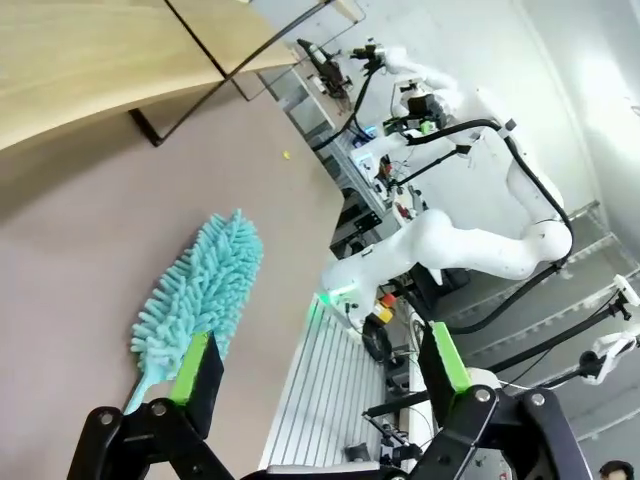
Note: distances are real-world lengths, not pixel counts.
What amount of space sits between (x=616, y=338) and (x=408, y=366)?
945 millimetres

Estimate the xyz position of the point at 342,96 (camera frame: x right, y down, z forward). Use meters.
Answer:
(0.147, -0.999, 2.297)

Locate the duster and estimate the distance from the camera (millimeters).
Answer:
[194,295], 406 millimeters

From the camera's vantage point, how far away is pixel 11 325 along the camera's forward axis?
0.771 ft

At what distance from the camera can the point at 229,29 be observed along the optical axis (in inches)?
21.52

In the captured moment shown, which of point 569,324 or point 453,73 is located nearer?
point 569,324

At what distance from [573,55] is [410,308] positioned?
2.859 m

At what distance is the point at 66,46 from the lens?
0.221 m

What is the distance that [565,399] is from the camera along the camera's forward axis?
7.104ft

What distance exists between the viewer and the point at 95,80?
0.240m

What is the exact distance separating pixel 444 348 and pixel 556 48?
371.9 centimetres

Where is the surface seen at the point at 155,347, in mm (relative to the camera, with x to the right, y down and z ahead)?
(-169, 105, 336)

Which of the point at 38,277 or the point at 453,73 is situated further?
the point at 453,73

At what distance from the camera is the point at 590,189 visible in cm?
334.7

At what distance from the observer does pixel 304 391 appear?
0.764m

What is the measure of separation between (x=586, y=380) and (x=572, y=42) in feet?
8.879

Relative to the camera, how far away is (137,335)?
345 mm

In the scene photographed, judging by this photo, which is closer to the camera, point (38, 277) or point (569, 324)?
point (38, 277)
